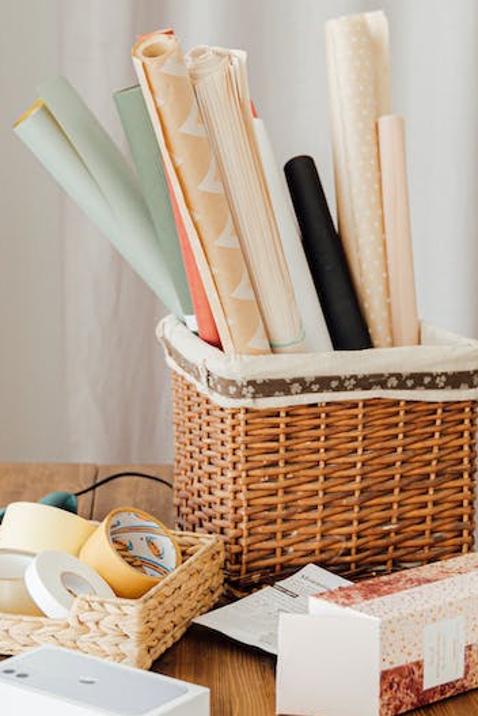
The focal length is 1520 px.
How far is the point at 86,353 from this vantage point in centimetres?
258

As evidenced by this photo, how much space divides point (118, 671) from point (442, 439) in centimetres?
44

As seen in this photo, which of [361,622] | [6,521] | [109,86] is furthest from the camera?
[109,86]

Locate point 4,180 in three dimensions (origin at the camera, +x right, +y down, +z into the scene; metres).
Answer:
(-0.43, -0.32, 2.74)

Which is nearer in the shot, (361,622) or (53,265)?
(361,622)

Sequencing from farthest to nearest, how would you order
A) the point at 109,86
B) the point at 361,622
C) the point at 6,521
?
the point at 109,86
the point at 6,521
the point at 361,622

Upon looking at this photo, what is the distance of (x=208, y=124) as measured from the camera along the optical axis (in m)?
1.26

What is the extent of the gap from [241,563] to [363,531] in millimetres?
109

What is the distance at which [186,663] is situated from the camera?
1161 mm

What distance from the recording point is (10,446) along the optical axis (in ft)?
9.25

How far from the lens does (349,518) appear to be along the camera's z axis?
4.30 ft

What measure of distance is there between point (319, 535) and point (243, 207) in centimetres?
29

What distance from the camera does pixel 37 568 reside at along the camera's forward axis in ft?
3.76

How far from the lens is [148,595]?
111cm

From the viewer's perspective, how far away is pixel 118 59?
2509 millimetres

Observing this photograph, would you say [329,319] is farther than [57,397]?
No

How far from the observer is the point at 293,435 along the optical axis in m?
1.28

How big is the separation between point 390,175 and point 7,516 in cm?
45

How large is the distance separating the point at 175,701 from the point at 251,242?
1.50 ft

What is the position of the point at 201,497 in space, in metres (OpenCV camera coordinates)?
(-0.03, 0.12, 1.35)

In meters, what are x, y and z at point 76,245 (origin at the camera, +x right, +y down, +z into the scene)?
(-0.28, -0.19, 2.56)

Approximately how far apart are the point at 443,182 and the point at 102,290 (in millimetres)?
610
